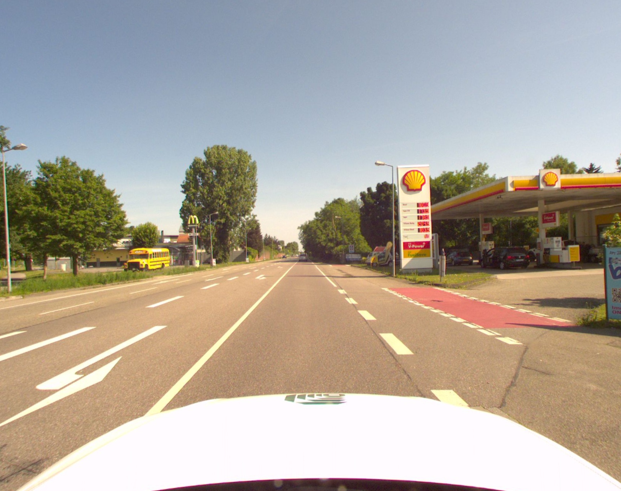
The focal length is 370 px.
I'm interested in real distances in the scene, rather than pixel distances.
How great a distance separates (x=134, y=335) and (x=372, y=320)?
4891 millimetres

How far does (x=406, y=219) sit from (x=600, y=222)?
2229 cm

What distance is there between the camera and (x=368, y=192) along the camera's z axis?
5593 centimetres

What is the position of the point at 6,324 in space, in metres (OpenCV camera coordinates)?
(-7.51, 1.93, 9.10)

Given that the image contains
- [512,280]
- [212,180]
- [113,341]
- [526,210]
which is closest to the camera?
[113,341]

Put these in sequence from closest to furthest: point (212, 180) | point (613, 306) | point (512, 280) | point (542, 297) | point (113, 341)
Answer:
point (113, 341) < point (613, 306) < point (542, 297) < point (512, 280) < point (212, 180)

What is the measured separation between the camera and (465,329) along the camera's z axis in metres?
7.14

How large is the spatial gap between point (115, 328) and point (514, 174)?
2177 cm

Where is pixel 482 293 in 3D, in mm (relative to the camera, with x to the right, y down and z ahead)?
(6342, 1769, 13712)

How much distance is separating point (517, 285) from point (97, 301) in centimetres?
1769

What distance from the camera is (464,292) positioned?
46.7ft

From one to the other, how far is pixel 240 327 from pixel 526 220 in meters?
47.4

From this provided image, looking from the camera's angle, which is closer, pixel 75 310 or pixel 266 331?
pixel 266 331

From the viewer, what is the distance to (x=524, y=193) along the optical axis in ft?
76.0

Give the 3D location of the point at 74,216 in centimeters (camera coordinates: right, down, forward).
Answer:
(-1731, -207, 2718)

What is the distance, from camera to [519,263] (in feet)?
83.4

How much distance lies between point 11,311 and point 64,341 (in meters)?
7.85

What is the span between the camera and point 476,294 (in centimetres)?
1336

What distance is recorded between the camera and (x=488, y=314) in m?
8.99

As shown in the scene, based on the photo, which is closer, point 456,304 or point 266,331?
point 266,331

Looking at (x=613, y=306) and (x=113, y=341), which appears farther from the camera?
(x=613, y=306)

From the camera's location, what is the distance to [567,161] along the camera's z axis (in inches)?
2691

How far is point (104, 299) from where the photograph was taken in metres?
14.2
